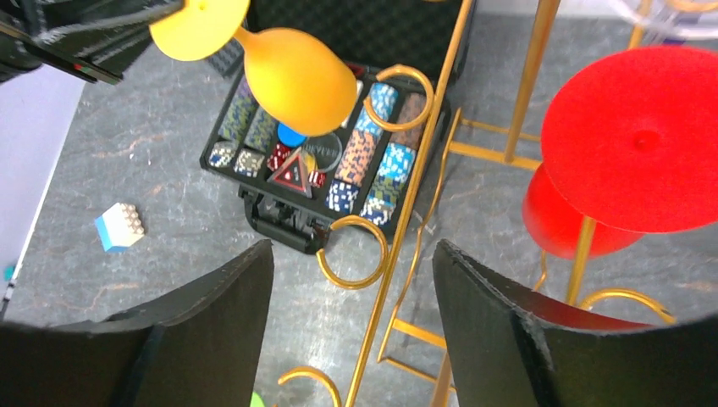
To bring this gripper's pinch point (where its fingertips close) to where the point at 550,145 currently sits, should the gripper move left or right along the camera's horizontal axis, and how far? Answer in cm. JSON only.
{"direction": "right", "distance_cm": 8.3}

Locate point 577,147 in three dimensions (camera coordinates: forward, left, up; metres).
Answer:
(0.149, -0.090, 0.023)

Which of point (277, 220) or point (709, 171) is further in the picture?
point (277, 220)

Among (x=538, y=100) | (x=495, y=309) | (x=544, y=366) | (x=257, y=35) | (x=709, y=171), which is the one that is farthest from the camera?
(x=538, y=100)

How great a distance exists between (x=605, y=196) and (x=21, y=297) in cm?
94.2

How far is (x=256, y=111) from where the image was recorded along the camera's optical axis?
546mm

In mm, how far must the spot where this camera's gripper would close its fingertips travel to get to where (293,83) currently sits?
188

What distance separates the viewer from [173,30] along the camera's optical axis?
0.224 meters

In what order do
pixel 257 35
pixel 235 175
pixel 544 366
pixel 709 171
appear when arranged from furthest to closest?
pixel 235 175, pixel 257 35, pixel 709 171, pixel 544 366

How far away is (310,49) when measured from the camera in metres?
0.295

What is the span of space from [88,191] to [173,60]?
0.298 metres

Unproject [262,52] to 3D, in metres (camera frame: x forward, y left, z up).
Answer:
(0.275, 0.072, 0.114)

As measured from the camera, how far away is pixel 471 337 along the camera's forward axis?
100mm

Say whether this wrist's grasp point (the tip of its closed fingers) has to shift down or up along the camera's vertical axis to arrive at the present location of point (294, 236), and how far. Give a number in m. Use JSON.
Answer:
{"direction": "down", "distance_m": 0.030}

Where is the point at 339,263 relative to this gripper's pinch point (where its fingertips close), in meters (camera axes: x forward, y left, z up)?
(0.377, 0.024, -0.067)

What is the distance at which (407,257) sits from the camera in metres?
0.501

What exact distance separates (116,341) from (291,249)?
507 millimetres

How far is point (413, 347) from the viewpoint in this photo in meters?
0.478

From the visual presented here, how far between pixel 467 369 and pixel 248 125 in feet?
1.673

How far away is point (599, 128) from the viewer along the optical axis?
5.80 inches

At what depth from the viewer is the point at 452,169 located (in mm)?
505

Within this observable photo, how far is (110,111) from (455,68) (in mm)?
664

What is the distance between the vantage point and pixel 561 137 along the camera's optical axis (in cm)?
15.1

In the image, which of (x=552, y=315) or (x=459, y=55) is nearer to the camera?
(x=552, y=315)

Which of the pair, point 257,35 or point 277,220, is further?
point 277,220

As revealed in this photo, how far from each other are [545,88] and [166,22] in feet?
1.501

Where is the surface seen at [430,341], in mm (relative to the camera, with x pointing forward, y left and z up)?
(471, -95, -176)
